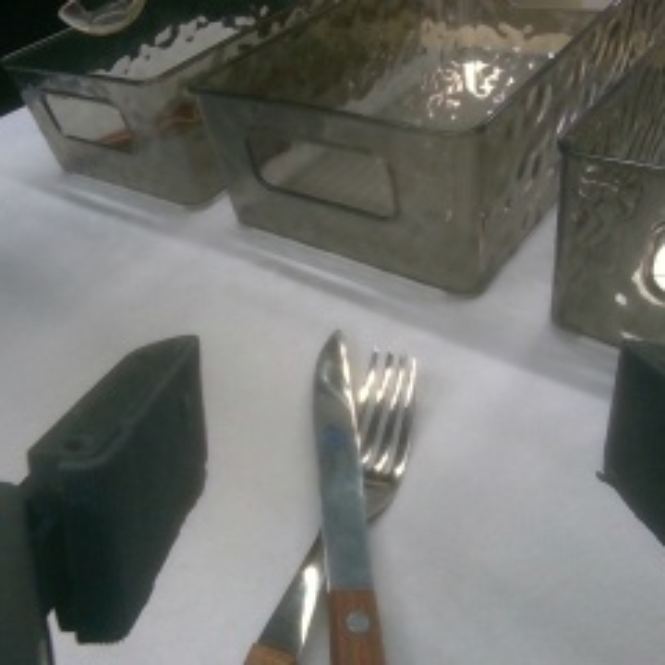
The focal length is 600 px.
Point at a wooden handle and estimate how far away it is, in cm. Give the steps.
Pixel: (353, 616)
Endpoints: (332, 628), (382, 626)
Span in pixels = √((382 - 332)² + (628 - 626)²) = 50 px
True span ≈ 1.3 cm
Distance = focal length × true span / span in pixels = 600 × 1.3 / 50 = 15.6 cm
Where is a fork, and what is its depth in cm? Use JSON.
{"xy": [386, 389], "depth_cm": 23.2}
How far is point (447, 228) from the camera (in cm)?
23.8
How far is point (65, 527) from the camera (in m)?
0.064
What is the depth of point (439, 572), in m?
0.178
